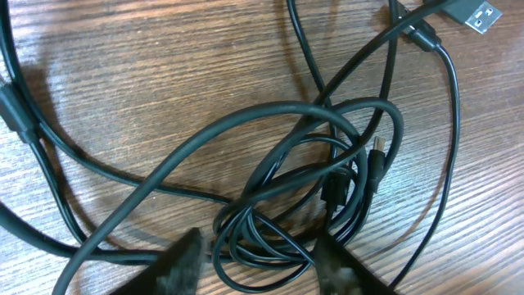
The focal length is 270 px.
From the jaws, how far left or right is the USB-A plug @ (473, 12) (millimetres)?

121 mm right, more or less.

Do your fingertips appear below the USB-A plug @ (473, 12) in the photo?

Yes.

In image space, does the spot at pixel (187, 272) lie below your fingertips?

Yes.

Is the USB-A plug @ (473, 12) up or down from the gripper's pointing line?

It's up.

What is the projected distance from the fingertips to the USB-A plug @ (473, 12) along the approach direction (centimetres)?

Approximately 9.9 cm.

